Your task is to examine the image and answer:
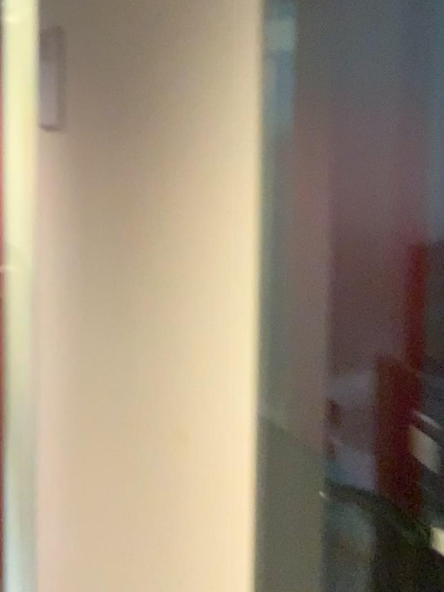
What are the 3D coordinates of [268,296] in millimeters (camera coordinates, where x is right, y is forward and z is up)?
(56, 1086, 0)

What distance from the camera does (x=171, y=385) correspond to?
1400 mm

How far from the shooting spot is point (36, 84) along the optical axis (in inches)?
95.0

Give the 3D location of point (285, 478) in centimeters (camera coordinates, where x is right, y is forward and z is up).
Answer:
(8, 111, -22)

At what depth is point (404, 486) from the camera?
1155mm

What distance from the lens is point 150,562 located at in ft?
5.08

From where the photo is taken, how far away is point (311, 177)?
1034 mm

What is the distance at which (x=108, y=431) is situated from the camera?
1773 mm

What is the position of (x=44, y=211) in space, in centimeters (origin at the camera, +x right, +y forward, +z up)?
(-44, 226, 21)

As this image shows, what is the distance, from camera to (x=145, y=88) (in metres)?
1.48

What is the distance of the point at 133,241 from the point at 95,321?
1.07 feet

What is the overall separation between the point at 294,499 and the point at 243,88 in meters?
0.49

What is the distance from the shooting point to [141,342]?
155 cm

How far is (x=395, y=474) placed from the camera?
1159 mm
